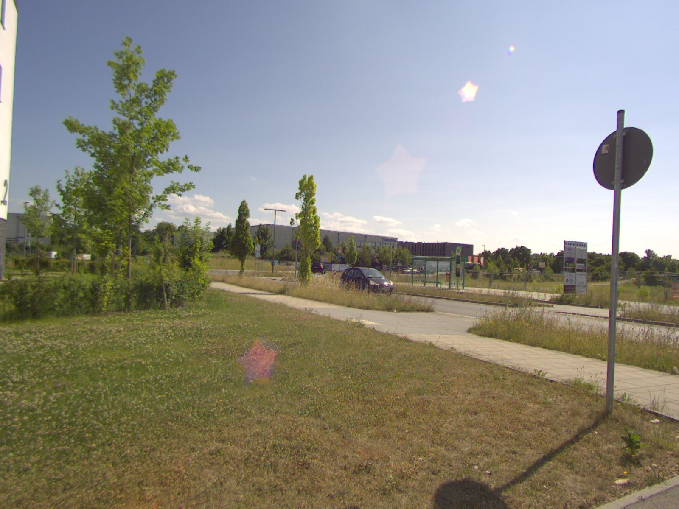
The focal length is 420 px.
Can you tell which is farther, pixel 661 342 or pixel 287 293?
pixel 287 293

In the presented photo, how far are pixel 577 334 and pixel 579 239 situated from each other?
18357mm

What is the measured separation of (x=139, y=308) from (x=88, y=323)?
4.90ft

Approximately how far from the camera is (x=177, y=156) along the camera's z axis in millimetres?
11363

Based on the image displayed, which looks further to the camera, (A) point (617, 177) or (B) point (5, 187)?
(B) point (5, 187)

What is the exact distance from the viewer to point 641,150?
3866 mm

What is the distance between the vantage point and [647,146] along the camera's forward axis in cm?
390

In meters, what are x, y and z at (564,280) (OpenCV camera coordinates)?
(13.00, 1.45, 23.84)

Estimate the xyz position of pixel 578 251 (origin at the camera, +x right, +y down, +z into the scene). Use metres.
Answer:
(14.15, -0.18, 24.44)

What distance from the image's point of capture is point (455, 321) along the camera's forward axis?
11969 millimetres

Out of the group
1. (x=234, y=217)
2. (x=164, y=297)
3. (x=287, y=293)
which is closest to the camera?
(x=164, y=297)

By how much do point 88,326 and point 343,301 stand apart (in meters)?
9.60

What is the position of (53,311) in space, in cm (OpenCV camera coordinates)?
(-601, 115, 890)

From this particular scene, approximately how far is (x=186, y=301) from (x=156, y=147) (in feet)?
12.4

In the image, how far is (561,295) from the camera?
77.2 ft

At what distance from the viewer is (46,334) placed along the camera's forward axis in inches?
265

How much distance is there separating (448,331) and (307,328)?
3510mm

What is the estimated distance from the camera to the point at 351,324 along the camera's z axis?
893cm

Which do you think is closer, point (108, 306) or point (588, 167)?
point (588, 167)

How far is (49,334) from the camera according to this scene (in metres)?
6.73

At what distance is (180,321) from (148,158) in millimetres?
5677

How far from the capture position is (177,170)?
1182 centimetres

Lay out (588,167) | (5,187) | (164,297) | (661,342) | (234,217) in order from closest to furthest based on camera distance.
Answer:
(588,167) < (661,342) < (164,297) < (5,187) < (234,217)
